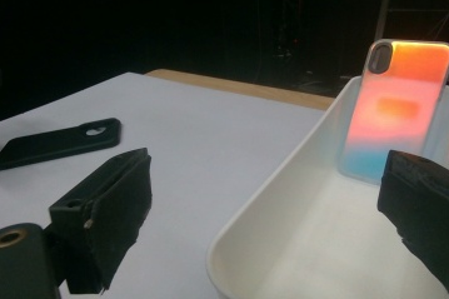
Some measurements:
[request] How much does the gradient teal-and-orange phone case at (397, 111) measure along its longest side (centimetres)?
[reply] approx. 14 centimetres
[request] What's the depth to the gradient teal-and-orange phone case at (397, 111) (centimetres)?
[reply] approx. 28 centimetres
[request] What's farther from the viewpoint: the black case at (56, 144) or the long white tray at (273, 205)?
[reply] the black case
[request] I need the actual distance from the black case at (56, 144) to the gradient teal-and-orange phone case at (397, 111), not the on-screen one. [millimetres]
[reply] approx. 440 millimetres
